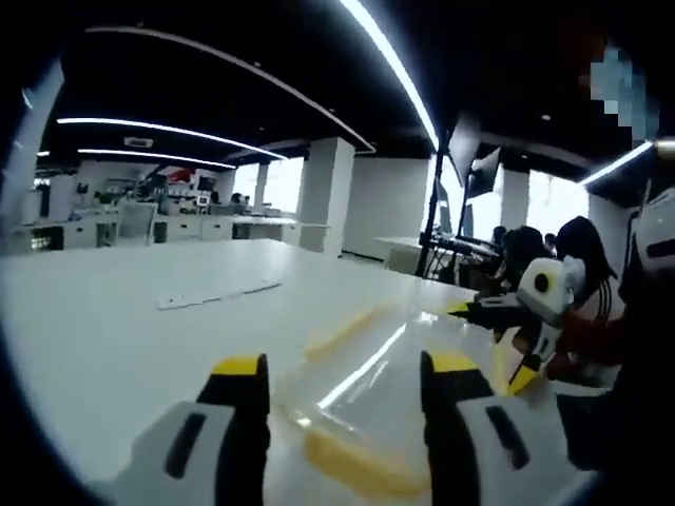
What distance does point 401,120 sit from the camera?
3.321 m

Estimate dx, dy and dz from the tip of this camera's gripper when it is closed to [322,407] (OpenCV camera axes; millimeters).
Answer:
(-15, 97, 47)

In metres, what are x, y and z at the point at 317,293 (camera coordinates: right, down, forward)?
(-0.052, 0.093, 0.486)

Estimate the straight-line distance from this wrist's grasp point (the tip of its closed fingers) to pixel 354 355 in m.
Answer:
0.169

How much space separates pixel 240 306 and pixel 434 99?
3.355 meters

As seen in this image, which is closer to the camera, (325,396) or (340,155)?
(325,396)

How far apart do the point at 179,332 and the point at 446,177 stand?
4.666 metres

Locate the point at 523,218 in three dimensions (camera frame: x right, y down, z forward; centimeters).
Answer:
(384.9, -69.7, 347.3)

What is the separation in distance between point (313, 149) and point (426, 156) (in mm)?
2506

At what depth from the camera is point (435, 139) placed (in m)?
3.273

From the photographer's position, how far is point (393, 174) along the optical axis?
478.2cm

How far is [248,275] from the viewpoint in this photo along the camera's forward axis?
1.736ft

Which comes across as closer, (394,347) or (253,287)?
(394,347)

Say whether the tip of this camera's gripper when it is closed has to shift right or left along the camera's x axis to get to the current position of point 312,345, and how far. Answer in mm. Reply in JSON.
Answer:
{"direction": "left", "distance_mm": 36}

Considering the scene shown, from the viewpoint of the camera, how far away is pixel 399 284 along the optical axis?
64.3cm

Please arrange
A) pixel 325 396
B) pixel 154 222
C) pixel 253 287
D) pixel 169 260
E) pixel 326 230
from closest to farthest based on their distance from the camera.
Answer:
pixel 325 396, pixel 253 287, pixel 169 260, pixel 154 222, pixel 326 230

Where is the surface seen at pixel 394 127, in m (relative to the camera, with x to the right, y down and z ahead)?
(1.004, -2.332, 3.600)

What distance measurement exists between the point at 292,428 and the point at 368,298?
1.216 feet

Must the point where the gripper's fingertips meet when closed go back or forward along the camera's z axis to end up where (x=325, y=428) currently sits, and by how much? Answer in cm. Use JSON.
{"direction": "forward", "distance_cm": 2.2}

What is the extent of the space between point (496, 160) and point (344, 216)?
3.794m

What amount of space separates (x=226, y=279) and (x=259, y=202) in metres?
5.677

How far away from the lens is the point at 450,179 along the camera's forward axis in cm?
389.0

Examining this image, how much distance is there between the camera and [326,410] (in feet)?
0.554

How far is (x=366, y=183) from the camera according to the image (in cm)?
509.3

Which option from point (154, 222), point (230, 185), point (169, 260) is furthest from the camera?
point (230, 185)

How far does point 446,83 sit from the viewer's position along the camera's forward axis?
1.948 m

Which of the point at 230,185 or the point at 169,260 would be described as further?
the point at 230,185
